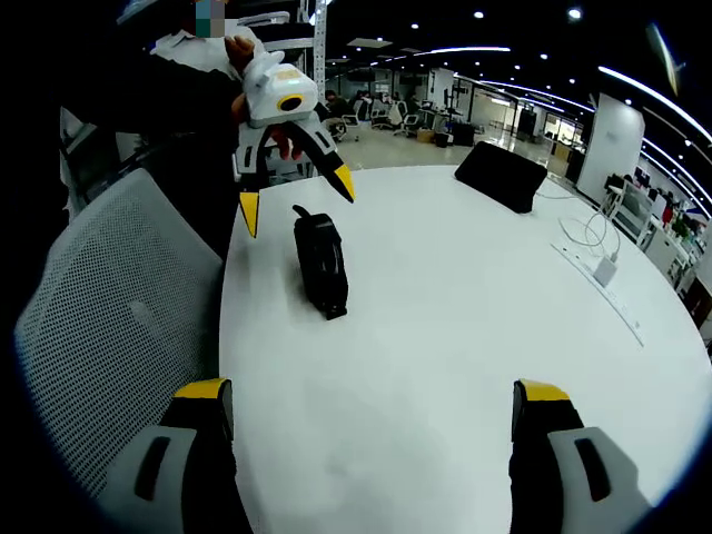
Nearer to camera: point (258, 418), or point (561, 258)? Point (258, 418).
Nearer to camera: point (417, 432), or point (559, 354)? Point (417, 432).
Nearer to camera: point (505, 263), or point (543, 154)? Point (505, 263).
